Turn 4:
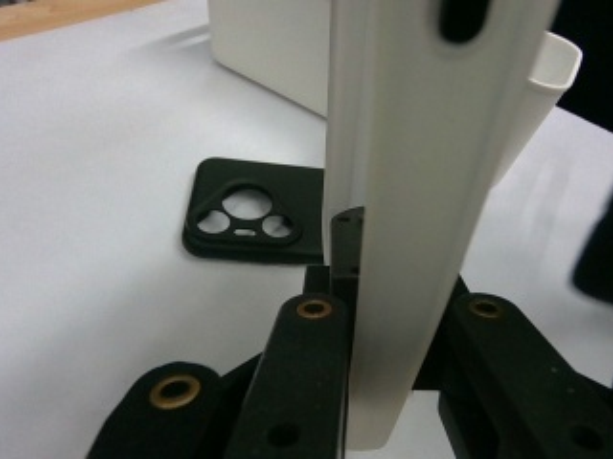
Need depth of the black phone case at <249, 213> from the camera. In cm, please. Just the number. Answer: 25.1
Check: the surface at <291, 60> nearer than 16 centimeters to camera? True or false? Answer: False
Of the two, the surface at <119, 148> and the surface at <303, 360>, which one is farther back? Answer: surface at <119, 148>
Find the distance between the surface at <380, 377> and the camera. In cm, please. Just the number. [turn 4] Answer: 8.1
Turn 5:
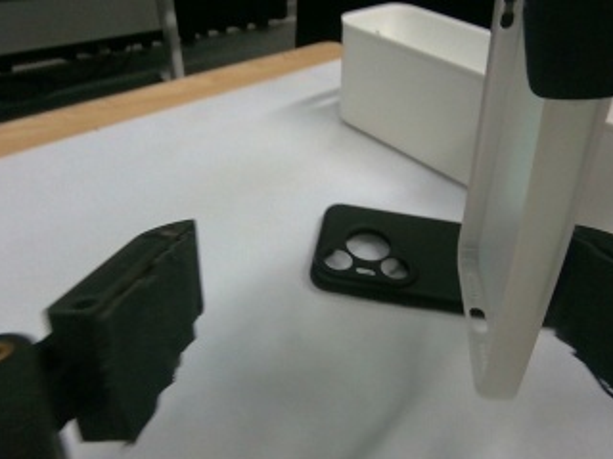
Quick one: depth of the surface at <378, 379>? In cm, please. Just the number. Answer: 21.3
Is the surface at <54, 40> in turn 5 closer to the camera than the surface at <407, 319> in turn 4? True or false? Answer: False
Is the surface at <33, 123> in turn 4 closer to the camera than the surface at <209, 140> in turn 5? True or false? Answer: True
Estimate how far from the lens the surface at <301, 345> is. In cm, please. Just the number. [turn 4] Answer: 6.7
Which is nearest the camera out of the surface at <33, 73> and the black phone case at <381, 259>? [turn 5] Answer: black phone case at <381, 259>
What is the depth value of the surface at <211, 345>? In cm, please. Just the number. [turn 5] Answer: 22.5
